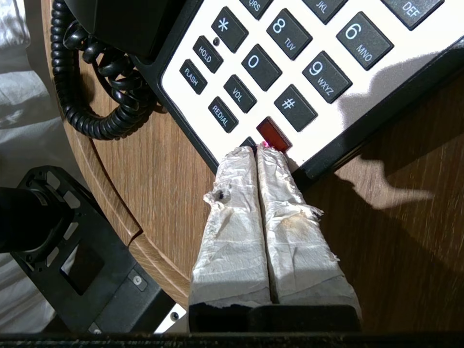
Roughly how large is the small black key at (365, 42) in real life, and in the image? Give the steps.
Actual size ≈ 1.5 cm
Endpoints: (347, 23), (380, 58)
Size in the image = √((380 - 347)² + (58 - 23)²) = 48 px
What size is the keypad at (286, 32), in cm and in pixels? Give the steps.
Actual size ≈ 1.5 cm
Endpoints: (274, 19), (302, 49)
Size in the image = √((302 - 274)² + (49 - 19)²) = 41 px
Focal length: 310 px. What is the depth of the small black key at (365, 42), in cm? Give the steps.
Distance from the camera = focal length × actual size / size in the image = 310 × 1.5 / 48 = 9.7 cm
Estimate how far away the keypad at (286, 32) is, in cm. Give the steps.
Distance from the camera = focal length × actual size / size in the image = 310 × 1.5 / 41 = 11.3 cm
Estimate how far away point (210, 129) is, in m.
0.141
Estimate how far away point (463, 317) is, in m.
0.133
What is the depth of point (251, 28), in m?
0.114
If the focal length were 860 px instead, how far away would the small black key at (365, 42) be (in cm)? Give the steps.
Distance from the camera = focal length × actual size / size in the image = 860 × 1.5 / 48 = 26.9 cm
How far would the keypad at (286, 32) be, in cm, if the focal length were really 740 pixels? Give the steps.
Distance from the camera = focal length × actual size / size in the image = 740 × 1.5 / 41 = 27.1 cm
